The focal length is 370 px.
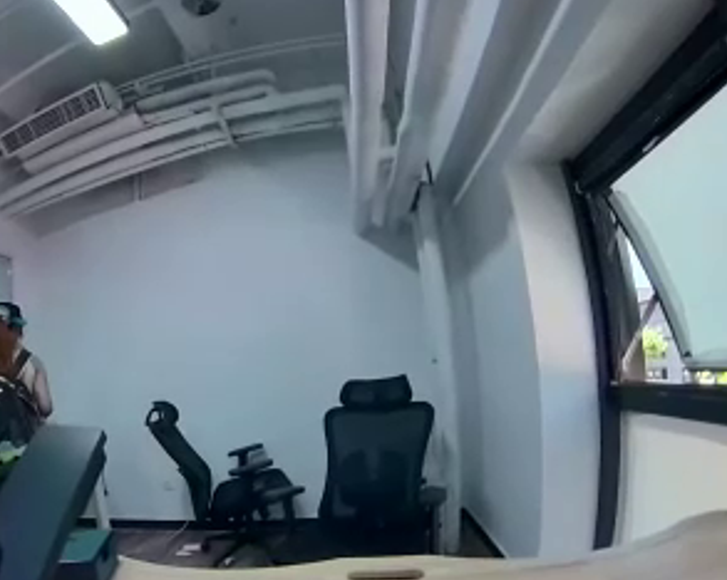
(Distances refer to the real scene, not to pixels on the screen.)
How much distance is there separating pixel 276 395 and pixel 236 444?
42.7 centimetres

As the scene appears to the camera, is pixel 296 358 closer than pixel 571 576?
No

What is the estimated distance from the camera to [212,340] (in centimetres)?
231.2

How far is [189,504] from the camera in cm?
203.0

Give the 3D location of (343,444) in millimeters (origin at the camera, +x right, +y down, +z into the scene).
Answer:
(-69, 680, 1577)

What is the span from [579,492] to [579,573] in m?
0.991

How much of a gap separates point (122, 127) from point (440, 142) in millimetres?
1864

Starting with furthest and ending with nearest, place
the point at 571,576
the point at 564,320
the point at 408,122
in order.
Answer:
the point at 408,122
the point at 564,320
the point at 571,576

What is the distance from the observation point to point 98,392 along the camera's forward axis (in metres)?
2.173

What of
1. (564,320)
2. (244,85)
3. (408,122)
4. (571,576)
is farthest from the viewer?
(244,85)

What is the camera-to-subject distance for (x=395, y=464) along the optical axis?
1.455 metres

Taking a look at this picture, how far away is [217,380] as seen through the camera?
2.250 meters

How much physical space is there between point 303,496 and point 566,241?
1.970m

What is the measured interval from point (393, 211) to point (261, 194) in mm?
918

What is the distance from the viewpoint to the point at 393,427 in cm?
157.7

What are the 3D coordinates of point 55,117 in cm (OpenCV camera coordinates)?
(-179.6, -123.4, 188.6)

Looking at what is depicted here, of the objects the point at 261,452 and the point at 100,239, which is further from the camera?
the point at 100,239

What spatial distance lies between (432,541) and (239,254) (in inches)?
80.73

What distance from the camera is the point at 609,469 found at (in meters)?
1.215

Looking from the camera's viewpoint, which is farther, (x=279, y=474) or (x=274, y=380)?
(x=274, y=380)

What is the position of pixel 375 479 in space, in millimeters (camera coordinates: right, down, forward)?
(79, 770, 1434)

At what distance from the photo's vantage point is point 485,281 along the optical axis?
6.045ft

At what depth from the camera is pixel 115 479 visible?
2.023 m
